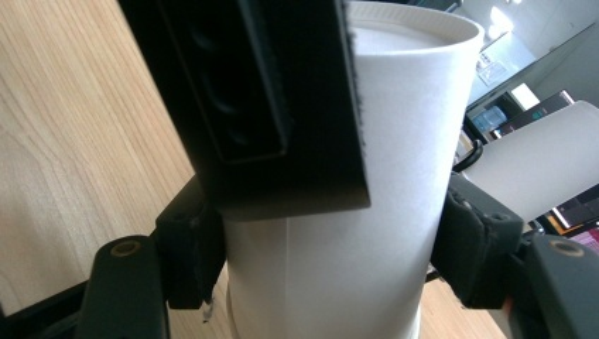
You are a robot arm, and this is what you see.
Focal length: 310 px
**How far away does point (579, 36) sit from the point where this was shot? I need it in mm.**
Point (579, 36) appears at a camera distance of 2993 millimeters.

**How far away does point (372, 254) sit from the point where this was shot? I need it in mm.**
Point (372, 254) appears at a camera distance of 63 millimeters.

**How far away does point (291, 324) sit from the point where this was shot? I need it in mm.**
Point (291, 324) appears at a camera distance of 72 millimeters.

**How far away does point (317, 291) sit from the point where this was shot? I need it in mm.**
Point (317, 291) appears at a camera distance of 67 millimeters.

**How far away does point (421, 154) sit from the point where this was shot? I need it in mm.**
Point (421, 154) appears at a camera distance of 55 millimeters.

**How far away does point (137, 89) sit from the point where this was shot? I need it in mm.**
Point (137, 89) appears at a camera distance of 194 millimeters.

